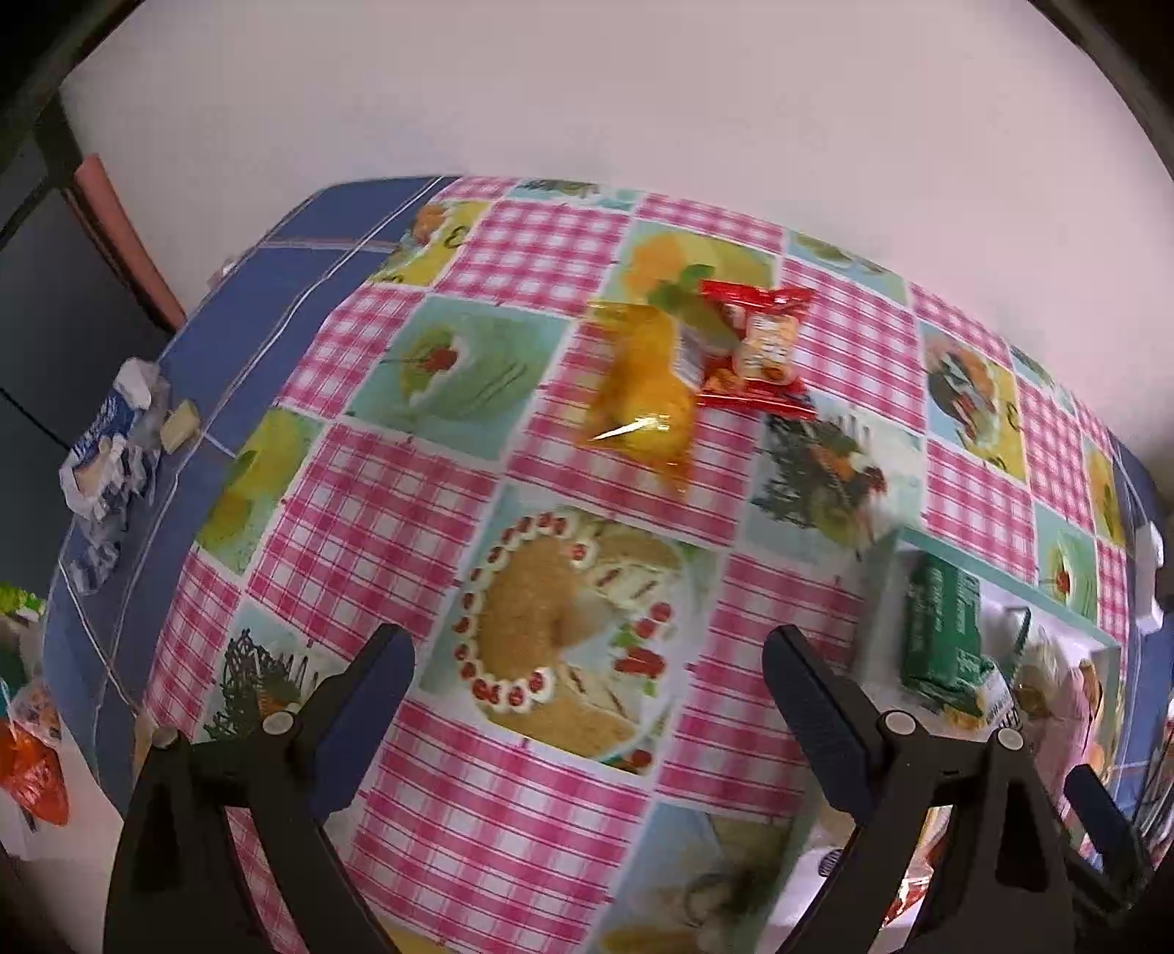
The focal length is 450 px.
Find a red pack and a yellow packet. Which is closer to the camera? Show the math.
Red pack: at (756, 376), depth: about 22.9 cm
Yellow packet: at (642, 412), depth: about 20.1 cm
Depths: 20.1 < 22.9
Answer: yellow packet
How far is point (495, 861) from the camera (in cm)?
15.8
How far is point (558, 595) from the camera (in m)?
0.211
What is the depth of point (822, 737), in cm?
7.6
